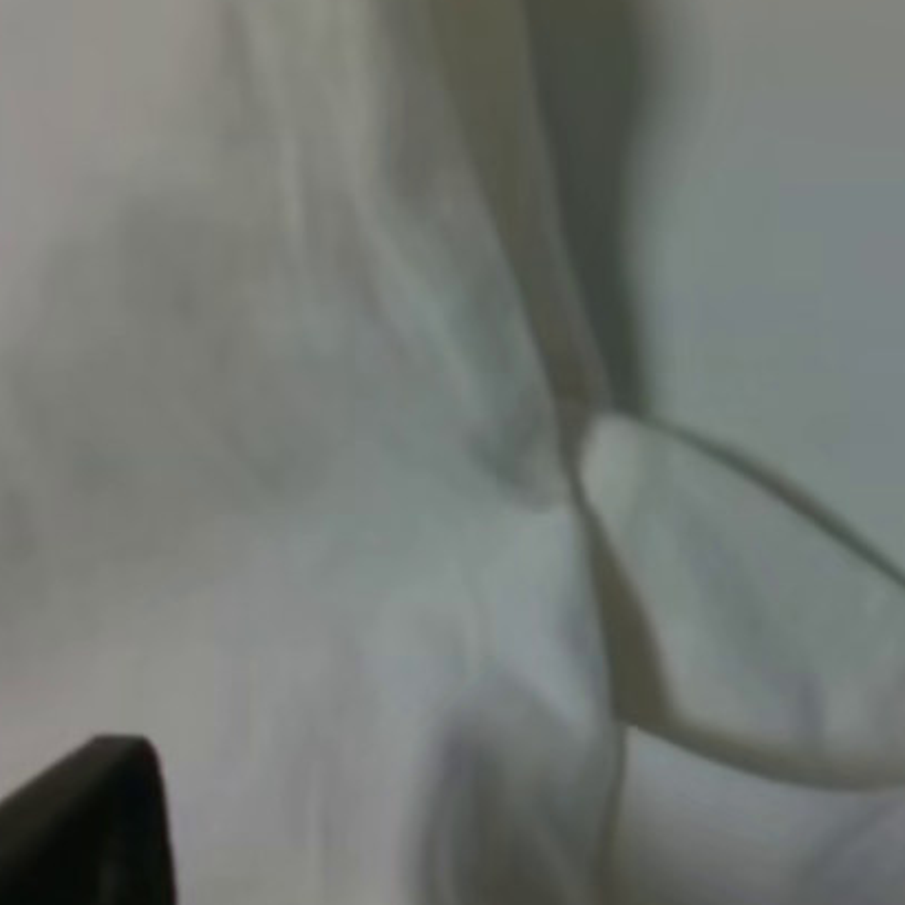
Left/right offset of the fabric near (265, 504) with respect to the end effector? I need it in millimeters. left by 53 millimeters
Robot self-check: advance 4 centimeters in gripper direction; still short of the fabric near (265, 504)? yes
